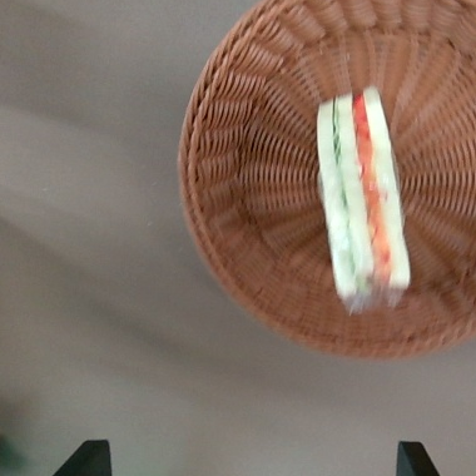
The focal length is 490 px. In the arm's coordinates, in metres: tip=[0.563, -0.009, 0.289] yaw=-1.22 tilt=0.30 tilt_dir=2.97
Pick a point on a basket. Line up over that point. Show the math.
Basket: at (475, 79)
Going straight down, the gripper lands at: (327, 218)
Error right in the picture ~ 0.108 m
Error up in the picture ~ 0.109 m
Picture right, in the arm's axes = (cos(yaw), sin(yaw)) = (cos(-1.22), sin(-1.22)) = (0.344, -0.939)
Picture up, in the arm's axes = (-sin(yaw), cos(yaw)) = (0.939, 0.344)
Move = error right * picture right + error up * picture up = 0.108 * (0.344, -0.939) + 0.109 * (0.939, 0.344) = (0.140, -0.064) m
Target = tip + move = (0.563, -0.009) + (0.140, -0.064) = (0.703, -0.073) m
Length of the move = sqrt(0.140**2 + (-0.064)**2) = 0.154 m
Lined up to begin with (within 0.02 m)? 0.154 >= 0.02, so no
